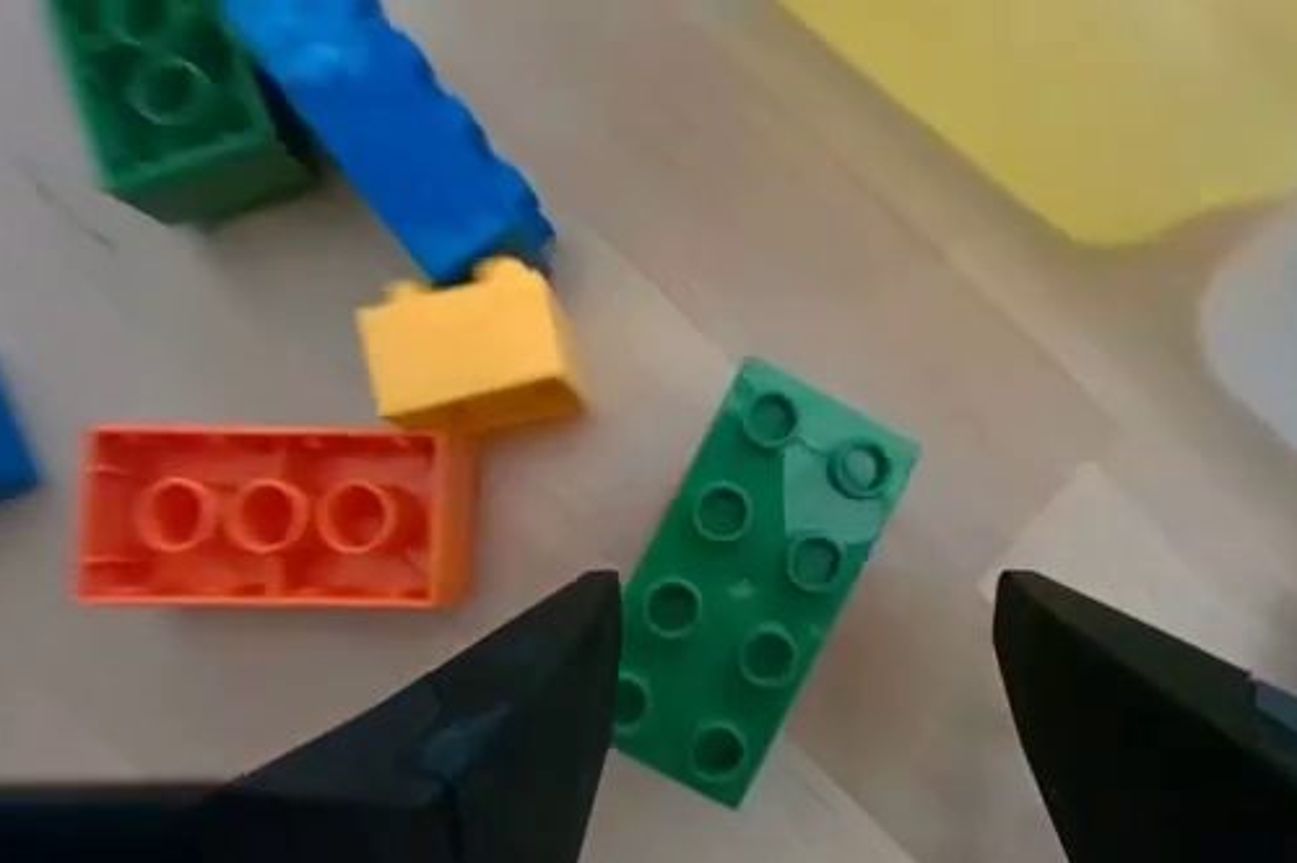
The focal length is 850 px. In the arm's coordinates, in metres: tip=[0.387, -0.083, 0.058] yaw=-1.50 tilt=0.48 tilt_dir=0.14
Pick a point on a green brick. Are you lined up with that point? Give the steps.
Green brick: at (762, 578)
Spot straight below the gripper: (815, 606)
Error right in the picture ~ -0.009 m
Error up in the picture ~ 0.005 m
Picture right, in the arm's axes = (cos(yaw), sin(yaw)) = (cos(-1.50), sin(-1.50)) = (0.071, -0.997)
Picture up, in the arm's axes = (-sin(yaw), cos(yaw)) = (0.997, 0.071)
Move = error right * picture right + error up * picture up = -0.009 * (0.071, -0.997) + 0.005 * (0.997, 0.071) = (0.004, 0.009) m
New position = tip + move = (0.387, -0.083) + (0.004, 0.009) = (0.391, -0.074) m
Distance to move = sqrt(0.004**2 + 0.009**2) = 0.010 m
Lined up (within 0.02 m)? 0.010 < 0.02, so yes
